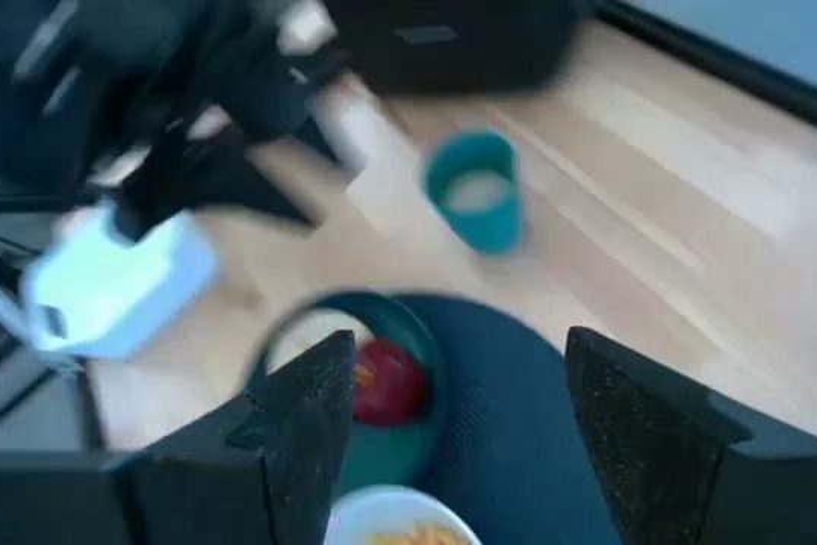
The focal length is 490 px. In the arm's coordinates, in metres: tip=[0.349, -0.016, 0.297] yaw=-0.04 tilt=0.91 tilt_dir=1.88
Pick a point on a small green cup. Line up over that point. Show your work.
Small green cup: pixel (477, 191)
Spot straight below the gripper: (590, 472)
Offset right in the image ≈ -0.057 m
Offset up in the image ≈ 0.231 m
Image right, in the arm's axes = (cos(yaw), sin(yaw)) = (cos(-0.04), sin(-0.04)) = (0.999, -0.040)
Image up, in the arm's axes = (-sin(yaw), cos(yaw)) = (0.040, 0.999)
Move = offset right * image right + offset up * image up = -0.057 * (0.999, -0.040) + 0.231 * (0.040, 0.999) = (-0.048, 0.233) m
New position = tip + move = (0.349, -0.016) + (-0.048, 0.233) = (0.301, 0.217) m
Distance to move = sqrt((-0.048)^2 + 0.233^2) = 0.238 m
Already lined up (within 0.02 m)? 0.238 >= 0.02, so no
